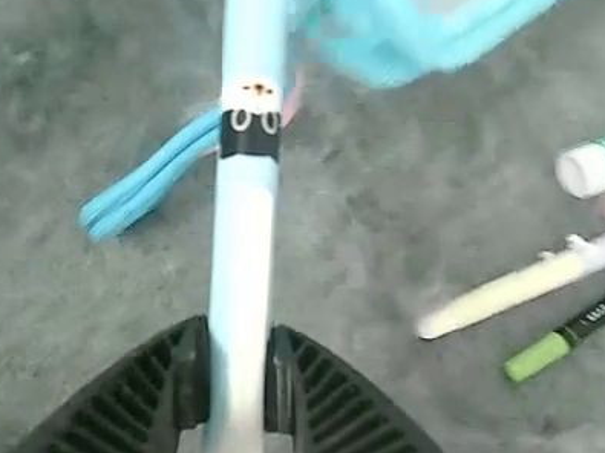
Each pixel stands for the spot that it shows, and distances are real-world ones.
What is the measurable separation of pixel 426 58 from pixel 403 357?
132mm

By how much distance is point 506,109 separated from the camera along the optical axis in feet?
0.934

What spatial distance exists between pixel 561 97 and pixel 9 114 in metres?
0.217

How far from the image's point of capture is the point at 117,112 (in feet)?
0.848

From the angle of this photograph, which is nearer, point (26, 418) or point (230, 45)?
point (230, 45)

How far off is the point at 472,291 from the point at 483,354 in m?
0.027

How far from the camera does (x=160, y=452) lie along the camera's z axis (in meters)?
0.100

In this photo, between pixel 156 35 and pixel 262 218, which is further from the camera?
pixel 156 35

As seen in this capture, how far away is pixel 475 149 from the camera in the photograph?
0.283 meters

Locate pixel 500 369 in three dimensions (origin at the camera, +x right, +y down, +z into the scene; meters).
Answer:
(0.082, 0.060, 0.289)

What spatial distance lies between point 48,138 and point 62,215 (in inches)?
1.13

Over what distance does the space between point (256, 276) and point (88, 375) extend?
0.513ft

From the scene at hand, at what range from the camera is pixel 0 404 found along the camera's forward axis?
25.5cm

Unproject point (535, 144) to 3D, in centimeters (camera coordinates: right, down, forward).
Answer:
(9.6, -3.4, 28.8)

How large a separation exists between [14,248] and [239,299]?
0.157 metres

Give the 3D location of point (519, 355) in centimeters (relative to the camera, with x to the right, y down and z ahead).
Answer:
(9.0, 5.4, 28.8)

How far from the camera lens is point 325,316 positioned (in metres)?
0.275

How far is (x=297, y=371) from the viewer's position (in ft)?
0.392

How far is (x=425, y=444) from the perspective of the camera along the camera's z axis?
98mm

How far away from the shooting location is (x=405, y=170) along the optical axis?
0.279 m
